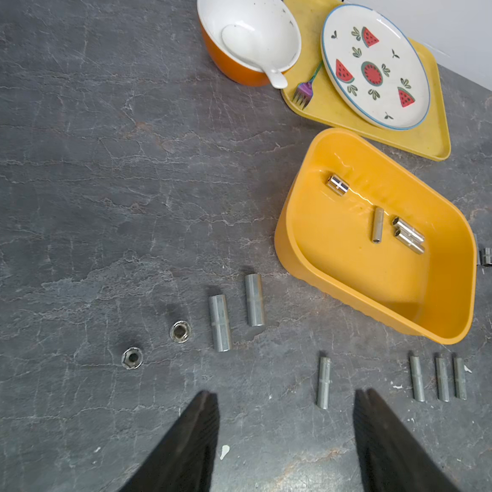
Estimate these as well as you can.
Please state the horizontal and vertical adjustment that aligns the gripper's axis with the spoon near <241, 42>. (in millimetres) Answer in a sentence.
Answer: It needs 54 mm to the left and 134 mm up.
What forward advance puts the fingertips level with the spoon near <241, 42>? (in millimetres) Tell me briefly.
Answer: Around 353 mm to go.
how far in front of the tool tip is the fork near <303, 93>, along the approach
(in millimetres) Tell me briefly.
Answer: 358 mm.
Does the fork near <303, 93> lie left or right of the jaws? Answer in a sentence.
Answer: That's right.
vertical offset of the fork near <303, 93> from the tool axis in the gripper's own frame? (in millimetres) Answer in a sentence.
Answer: That's 80 mm up, gripper frame.
